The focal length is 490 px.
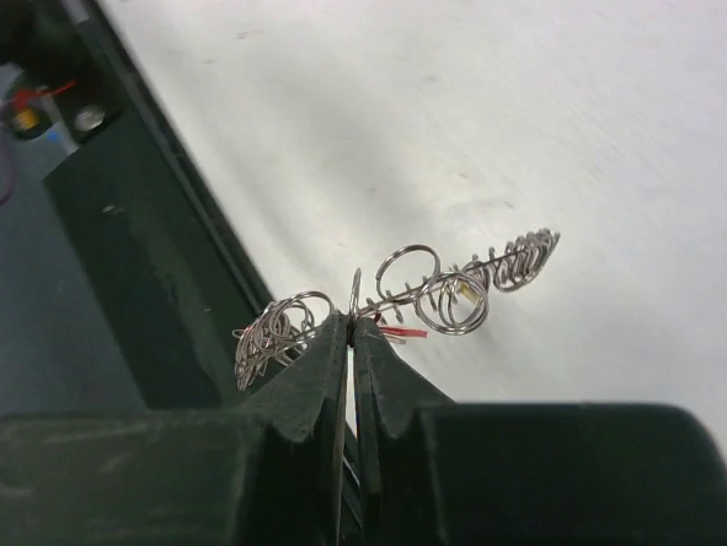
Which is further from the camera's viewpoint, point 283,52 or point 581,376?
point 283,52

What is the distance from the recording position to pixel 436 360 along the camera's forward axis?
38.1 centimetres

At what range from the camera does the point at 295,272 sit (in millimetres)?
424

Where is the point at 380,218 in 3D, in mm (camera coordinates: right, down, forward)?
(14, -46, 409)

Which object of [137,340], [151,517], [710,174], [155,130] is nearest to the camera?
[151,517]

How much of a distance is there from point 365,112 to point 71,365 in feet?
1.232

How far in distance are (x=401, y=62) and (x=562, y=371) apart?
290 mm

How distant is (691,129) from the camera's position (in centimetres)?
35.4

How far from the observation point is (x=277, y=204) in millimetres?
437

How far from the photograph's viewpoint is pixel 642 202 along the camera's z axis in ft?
1.170

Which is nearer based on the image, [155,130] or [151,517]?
[151,517]

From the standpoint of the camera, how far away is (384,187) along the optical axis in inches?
16.22

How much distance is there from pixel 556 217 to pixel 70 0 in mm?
568

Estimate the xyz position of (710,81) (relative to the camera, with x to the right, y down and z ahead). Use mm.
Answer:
(258, -142, 355)

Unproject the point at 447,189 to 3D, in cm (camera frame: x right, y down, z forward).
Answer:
(6.9, -6.8, 39.7)

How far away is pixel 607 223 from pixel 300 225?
0.247 meters

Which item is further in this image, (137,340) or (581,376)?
(137,340)

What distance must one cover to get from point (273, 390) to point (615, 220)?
0.346 meters

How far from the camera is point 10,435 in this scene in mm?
32

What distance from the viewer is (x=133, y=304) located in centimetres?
46.1

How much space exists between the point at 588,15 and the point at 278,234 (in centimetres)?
31.5

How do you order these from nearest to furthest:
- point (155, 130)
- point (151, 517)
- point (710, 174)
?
point (151, 517) → point (710, 174) → point (155, 130)

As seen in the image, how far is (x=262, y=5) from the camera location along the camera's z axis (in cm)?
47.1
